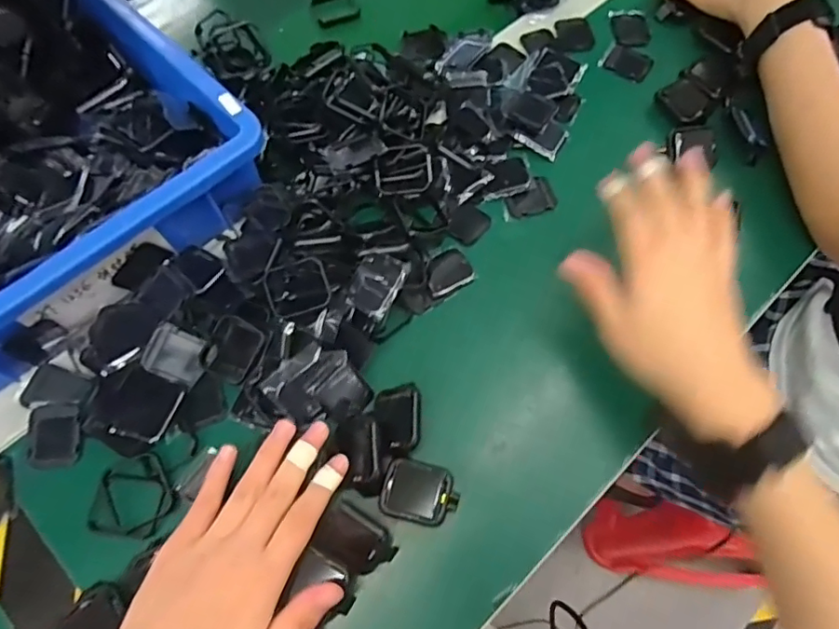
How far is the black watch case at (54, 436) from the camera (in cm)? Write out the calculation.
Endpoints: (53, 403), (53, 468)
Physical size ≈ 4.3 cm
Size in the image = 468 - 403 = 65 px
Focal length ≈ 540 px
Distance from the camera = focal length * physical size / size in the image = 540 * 4.3 / 65 = 35.7 cm
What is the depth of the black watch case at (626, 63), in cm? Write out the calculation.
Endpoints: (607, 53), (649, 73)
Physical size ≈ 4.3 cm
Size in the image = sqrt((649 - 607)^2 + (73 - 53)^2) = 47 px
Distance from the camera = focal length * physical size / size in the image = 540 * 4.3 / 47 = 49.4 cm
